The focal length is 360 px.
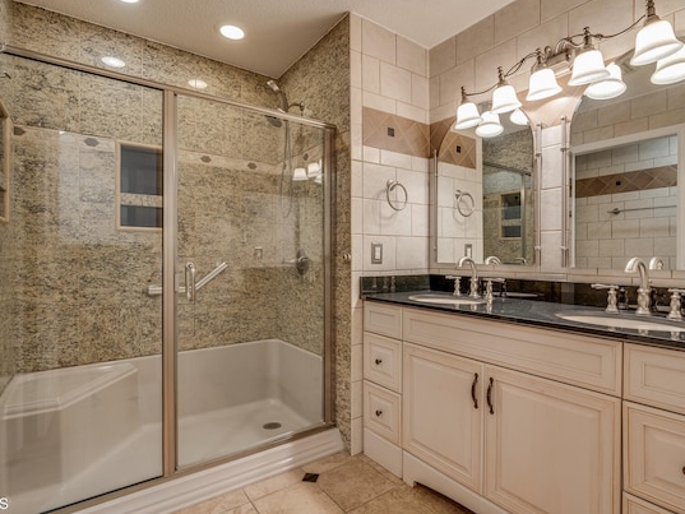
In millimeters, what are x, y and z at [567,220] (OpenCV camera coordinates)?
(1090, -180, 1731)

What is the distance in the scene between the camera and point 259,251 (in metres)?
2.31

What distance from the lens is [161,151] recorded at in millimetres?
1754

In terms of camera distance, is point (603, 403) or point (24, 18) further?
point (24, 18)

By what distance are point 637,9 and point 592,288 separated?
1.20 m

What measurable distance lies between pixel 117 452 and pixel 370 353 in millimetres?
1296

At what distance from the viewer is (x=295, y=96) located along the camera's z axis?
2587 mm

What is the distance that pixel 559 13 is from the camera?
1.74 metres

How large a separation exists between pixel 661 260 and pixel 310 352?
182 cm

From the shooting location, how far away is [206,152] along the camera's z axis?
2.06m

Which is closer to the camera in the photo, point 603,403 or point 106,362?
point 603,403

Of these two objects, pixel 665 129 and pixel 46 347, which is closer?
pixel 665 129

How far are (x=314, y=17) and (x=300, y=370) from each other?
2.13m

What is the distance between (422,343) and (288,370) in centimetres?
106

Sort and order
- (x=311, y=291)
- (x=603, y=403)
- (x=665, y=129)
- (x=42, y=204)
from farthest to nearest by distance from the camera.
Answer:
1. (x=311, y=291)
2. (x=42, y=204)
3. (x=665, y=129)
4. (x=603, y=403)

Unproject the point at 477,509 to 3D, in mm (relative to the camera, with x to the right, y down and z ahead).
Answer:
(554, 1032, 1471)

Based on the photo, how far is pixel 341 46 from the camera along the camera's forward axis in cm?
211

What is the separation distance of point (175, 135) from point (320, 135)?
80cm

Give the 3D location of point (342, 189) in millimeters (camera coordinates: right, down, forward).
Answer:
(2, -395, 2112)

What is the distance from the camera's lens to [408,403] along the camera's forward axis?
1.77 m

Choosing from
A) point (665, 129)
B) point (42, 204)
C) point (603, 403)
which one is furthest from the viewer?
point (42, 204)

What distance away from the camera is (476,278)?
6.61 feet

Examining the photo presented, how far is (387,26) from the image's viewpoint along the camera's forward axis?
7.02 feet
